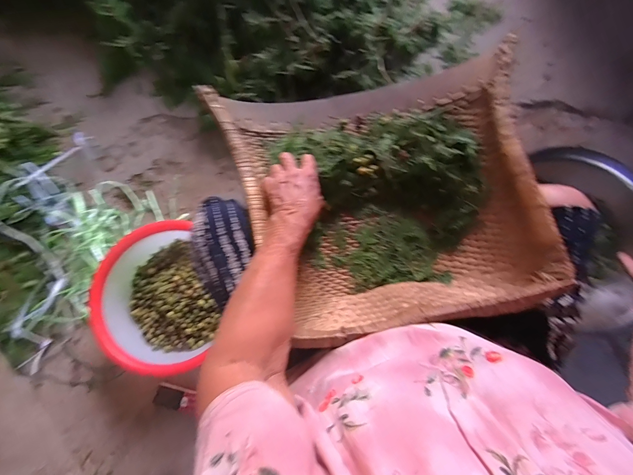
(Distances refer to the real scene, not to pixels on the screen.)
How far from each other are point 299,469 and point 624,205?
3.363ft

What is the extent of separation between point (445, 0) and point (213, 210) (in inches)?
42.35

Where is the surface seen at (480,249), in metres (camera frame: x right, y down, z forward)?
(0.266, 0.020, 0.459)

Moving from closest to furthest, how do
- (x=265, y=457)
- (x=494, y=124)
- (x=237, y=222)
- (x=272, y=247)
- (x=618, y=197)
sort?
(x=265, y=457)
(x=272, y=247)
(x=237, y=222)
(x=494, y=124)
(x=618, y=197)

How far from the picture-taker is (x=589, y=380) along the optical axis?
2.454 ft

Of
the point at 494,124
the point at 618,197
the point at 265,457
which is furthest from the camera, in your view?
the point at 618,197

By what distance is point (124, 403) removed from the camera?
2.387 ft

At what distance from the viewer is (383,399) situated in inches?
9.55

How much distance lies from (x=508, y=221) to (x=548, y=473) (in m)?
0.326

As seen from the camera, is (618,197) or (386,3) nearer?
(618,197)

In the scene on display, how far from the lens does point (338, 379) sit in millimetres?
286

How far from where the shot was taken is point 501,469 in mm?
190

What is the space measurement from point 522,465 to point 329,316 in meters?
0.273

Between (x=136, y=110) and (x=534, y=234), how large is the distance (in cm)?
108.5

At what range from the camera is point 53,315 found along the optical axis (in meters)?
0.746

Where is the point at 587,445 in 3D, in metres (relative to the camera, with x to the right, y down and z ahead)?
(0.195, 0.149, 0.203)

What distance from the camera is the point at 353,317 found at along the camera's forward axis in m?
0.424

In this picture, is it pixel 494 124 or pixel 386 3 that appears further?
pixel 386 3

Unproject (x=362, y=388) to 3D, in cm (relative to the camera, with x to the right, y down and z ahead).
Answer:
(4.3, 13.8, 25.9)

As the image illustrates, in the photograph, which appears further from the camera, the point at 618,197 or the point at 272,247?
the point at 618,197

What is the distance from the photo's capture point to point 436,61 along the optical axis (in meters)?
0.920

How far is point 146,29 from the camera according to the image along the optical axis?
33.07 inches

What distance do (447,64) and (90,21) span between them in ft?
3.638
